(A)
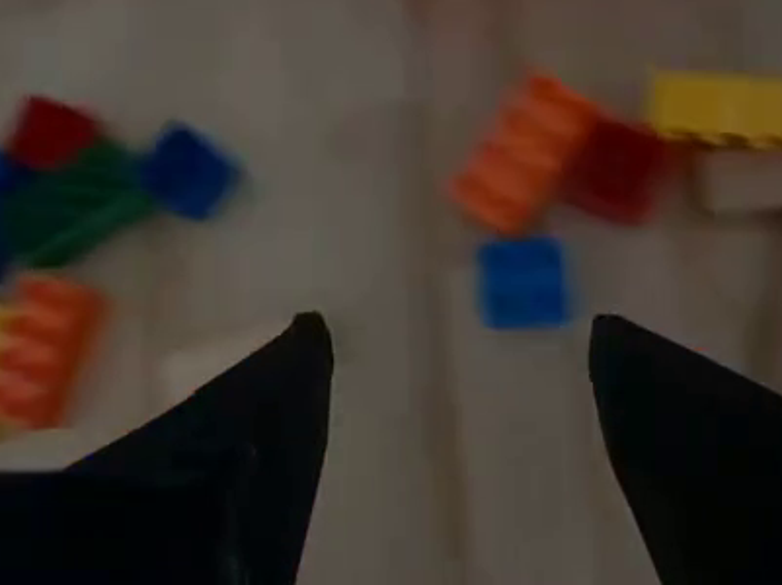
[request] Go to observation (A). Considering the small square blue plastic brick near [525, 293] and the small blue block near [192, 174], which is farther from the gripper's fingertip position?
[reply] small blue block
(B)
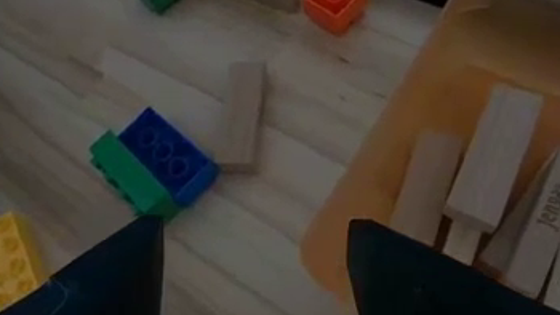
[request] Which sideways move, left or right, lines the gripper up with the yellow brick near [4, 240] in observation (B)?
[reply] left
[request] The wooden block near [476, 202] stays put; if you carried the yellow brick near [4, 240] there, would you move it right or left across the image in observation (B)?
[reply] right
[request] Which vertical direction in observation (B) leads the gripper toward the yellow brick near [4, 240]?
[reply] down
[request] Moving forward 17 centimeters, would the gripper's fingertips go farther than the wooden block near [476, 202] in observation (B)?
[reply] Yes.
